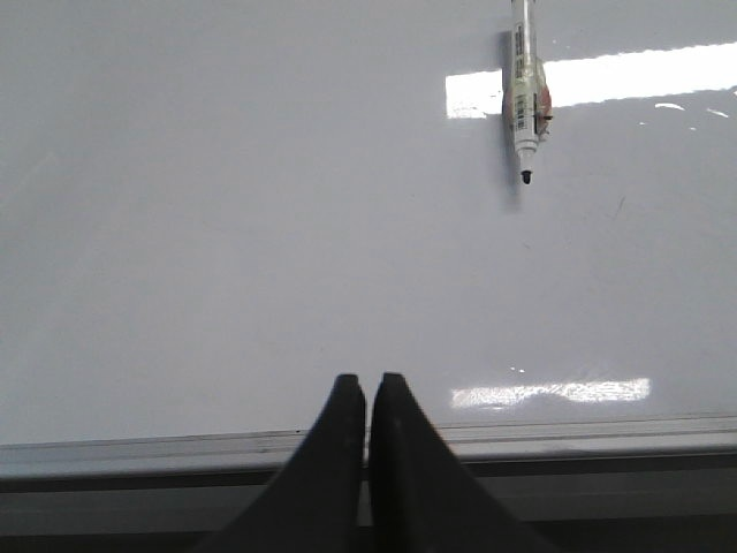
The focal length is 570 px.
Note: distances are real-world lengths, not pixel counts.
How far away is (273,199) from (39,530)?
24.7cm

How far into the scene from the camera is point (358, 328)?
13.60 inches

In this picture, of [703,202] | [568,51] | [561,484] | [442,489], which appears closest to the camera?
[442,489]

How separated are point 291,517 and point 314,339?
11.06 inches

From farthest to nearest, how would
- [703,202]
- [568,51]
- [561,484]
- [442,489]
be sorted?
[568,51], [703,202], [561,484], [442,489]

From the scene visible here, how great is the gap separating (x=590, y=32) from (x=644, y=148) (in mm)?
93

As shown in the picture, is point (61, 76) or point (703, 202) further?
point (61, 76)

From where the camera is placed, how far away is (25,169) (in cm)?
39.6

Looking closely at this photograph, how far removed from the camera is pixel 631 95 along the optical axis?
38.1 cm

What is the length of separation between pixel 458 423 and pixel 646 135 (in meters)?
0.22

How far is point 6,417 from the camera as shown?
1.127ft

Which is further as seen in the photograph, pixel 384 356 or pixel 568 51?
pixel 568 51

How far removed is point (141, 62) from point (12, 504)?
30.2 cm

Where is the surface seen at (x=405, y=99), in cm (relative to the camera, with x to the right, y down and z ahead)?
(2.5, -10.6, 39.2)

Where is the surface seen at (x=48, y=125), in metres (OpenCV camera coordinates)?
(-0.227, -0.091, 0.407)

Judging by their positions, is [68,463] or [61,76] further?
[61,76]

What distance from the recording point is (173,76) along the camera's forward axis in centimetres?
41.2

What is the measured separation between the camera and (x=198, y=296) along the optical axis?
1.177 feet

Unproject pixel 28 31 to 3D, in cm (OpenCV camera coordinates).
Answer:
(-25.9, -16.8, 43.5)

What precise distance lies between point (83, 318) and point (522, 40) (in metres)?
0.33

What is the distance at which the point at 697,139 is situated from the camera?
36.8 centimetres

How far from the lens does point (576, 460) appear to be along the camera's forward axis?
1.039 feet

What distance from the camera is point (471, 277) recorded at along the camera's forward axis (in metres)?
0.35
